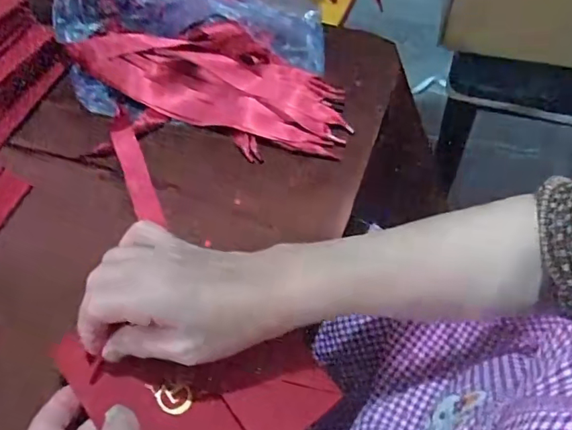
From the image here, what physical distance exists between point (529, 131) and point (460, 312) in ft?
1.31

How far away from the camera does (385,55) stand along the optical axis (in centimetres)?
56.5

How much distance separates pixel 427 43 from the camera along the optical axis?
138.2 cm

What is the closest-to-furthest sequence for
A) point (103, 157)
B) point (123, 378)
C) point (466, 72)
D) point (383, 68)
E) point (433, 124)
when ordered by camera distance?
point (123, 378), point (103, 157), point (383, 68), point (466, 72), point (433, 124)

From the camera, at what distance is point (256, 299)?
30.9 centimetres

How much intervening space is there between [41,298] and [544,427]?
0.36m

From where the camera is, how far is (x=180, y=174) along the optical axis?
1.515 feet

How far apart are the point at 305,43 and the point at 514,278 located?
1.022ft

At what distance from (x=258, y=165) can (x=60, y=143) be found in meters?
0.19

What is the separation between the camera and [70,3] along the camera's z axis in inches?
22.73

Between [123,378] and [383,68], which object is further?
[383,68]

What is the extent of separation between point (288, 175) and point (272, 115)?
6.7cm

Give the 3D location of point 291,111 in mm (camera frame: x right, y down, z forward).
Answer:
(5, -97, 489)

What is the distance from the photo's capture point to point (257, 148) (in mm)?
471

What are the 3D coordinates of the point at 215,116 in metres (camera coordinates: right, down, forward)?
(-0.067, -0.093, 0.491)

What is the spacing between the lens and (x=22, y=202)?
457 millimetres

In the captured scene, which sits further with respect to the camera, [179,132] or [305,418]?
[179,132]

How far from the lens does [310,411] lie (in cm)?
34.5

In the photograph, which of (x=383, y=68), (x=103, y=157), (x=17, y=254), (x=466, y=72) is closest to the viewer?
(x=17, y=254)

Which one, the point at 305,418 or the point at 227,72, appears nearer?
the point at 305,418

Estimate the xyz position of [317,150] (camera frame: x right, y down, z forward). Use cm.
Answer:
(2.9, -5.8, 46.8)

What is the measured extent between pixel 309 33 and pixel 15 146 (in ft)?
1.00

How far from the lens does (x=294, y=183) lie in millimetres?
457
